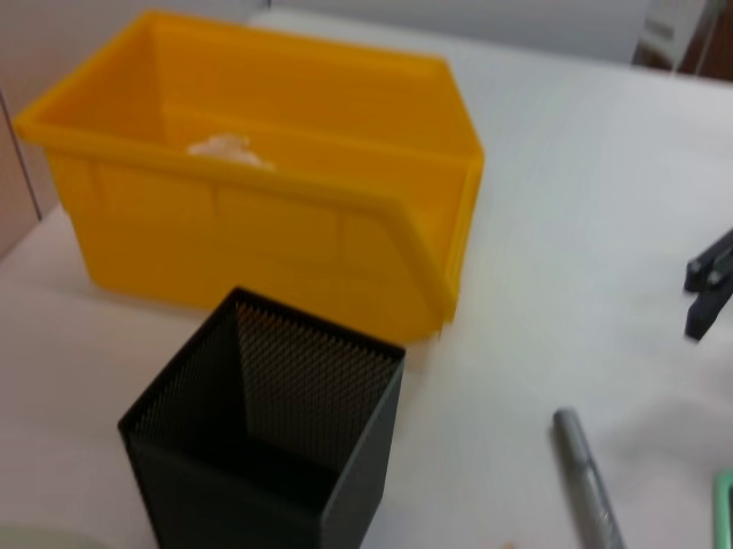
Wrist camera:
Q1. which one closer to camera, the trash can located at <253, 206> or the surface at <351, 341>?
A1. surface at <351, 341>

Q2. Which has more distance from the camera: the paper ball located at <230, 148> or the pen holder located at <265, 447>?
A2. paper ball

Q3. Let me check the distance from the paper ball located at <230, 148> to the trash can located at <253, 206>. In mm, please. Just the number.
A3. 129

